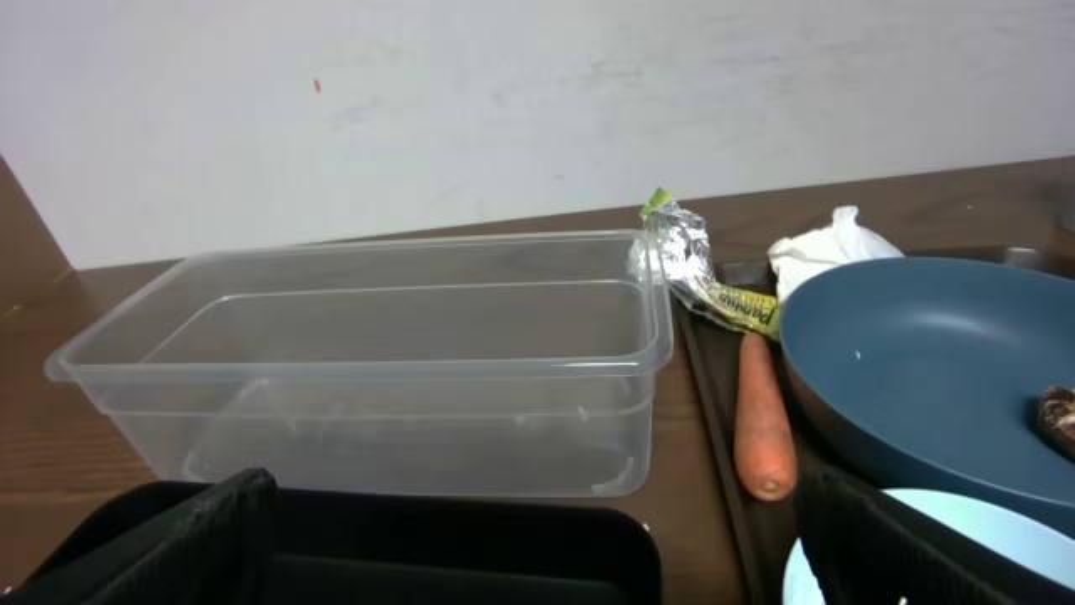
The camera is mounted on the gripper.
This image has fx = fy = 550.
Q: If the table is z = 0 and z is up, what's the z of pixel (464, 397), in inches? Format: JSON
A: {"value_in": 3.1}
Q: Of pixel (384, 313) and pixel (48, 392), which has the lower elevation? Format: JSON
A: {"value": "pixel (48, 392)"}
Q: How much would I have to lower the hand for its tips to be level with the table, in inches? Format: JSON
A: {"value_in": 6.4}
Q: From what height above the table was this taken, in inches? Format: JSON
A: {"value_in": 9.5}
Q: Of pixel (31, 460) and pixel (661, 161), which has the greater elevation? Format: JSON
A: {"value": "pixel (661, 161)"}
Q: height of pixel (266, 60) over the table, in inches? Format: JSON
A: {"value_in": 7.5}
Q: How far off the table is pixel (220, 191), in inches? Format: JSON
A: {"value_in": 2.8}
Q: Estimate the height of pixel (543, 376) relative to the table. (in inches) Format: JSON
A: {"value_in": 3.6}
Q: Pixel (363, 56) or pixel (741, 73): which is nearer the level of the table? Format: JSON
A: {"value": "pixel (741, 73)"}
